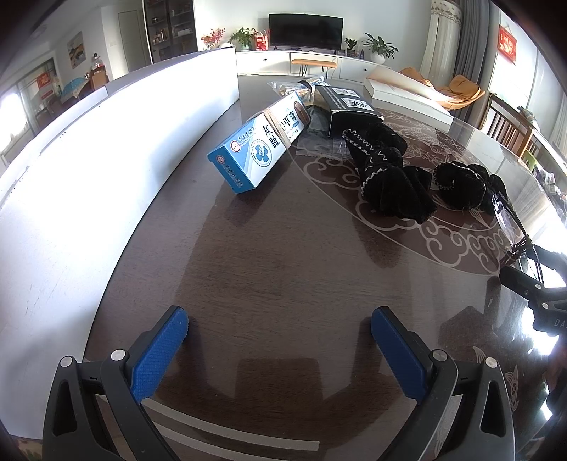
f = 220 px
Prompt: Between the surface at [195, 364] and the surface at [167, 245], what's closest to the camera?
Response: That would be the surface at [195, 364].

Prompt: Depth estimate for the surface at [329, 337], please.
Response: That's 4.3 inches.

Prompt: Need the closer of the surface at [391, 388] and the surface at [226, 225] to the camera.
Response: The surface at [391, 388] is nearer the lens.

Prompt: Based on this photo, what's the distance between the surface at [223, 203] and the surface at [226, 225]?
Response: It comes to 0.9 inches.

